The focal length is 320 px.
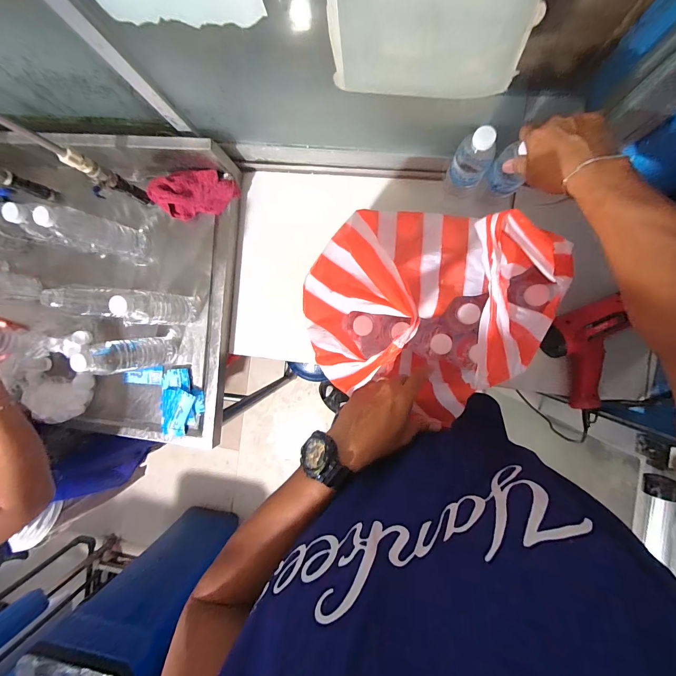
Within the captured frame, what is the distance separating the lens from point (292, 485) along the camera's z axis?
1.284ft

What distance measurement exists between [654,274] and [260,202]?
0.69m

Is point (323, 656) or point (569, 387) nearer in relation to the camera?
point (323, 656)

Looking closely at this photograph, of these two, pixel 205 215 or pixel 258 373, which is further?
pixel 258 373

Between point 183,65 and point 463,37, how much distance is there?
1.309ft

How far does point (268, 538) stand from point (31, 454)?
0.50 m

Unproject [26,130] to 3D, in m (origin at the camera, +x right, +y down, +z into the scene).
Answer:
(-0.445, -0.296, 0.462)

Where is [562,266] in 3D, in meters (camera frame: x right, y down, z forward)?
(0.281, -0.090, 0.406)

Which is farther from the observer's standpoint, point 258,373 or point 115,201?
point 258,373

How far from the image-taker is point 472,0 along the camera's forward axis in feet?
1.08

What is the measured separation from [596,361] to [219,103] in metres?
0.83

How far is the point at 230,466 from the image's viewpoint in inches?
61.67

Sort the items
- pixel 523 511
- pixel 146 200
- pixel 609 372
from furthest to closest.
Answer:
pixel 146 200
pixel 609 372
pixel 523 511

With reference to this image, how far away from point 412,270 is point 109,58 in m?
0.51

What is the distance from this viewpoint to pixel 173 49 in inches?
18.32

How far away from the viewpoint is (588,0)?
56.4 cm

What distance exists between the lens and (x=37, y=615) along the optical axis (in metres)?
1.21

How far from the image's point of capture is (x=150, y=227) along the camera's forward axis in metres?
0.72

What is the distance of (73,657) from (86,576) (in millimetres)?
740

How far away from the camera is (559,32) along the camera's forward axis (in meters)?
0.62

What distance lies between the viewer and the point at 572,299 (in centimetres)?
70.9

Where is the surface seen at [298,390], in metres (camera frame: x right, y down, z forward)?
(-0.189, 0.249, 1.535)

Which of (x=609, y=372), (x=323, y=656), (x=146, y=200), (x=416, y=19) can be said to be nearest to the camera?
(x=323, y=656)
